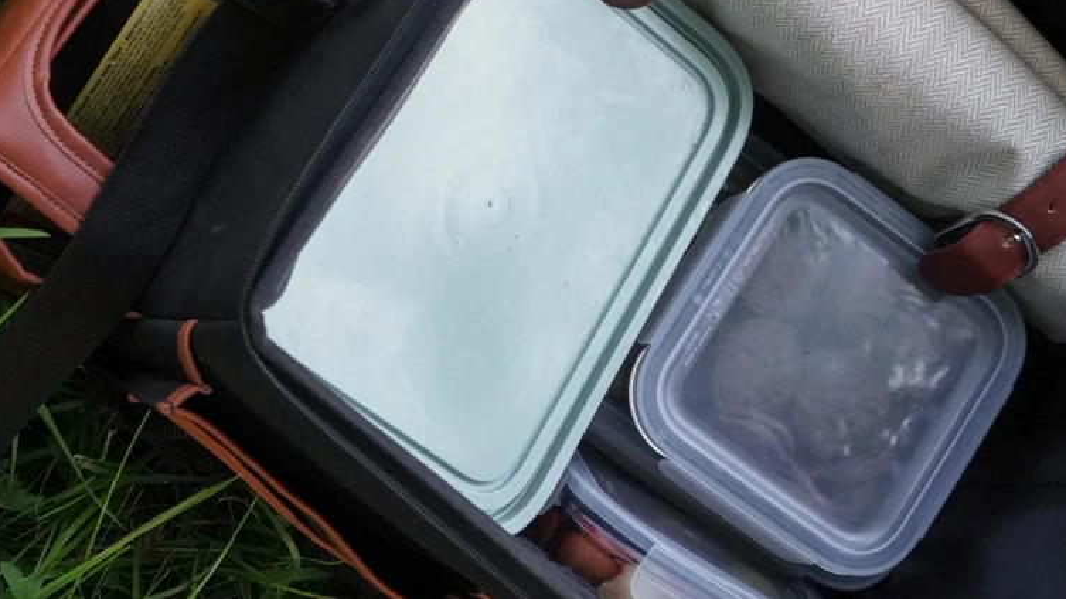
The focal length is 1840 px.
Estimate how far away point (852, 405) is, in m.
0.783
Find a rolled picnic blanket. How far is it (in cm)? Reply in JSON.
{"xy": [896, 44], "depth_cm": 71.1}
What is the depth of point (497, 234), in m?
0.694
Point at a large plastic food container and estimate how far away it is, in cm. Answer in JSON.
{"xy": [516, 225], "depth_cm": 69.9}
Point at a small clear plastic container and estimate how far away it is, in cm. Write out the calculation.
Position in the image: (823, 373)
Edges: (790, 163), (857, 586)
Size in pixels = √((857 − 790)² + (586 − 163)²) = 428 px
Real size ≈ 18.1 cm
Distance = focal length × real size ÷ size in pixels = 1840 × 18.1 ÷ 428 = 77.8 cm
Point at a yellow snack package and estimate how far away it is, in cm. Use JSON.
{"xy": [172, 16], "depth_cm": 64.8}
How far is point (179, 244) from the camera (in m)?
0.634
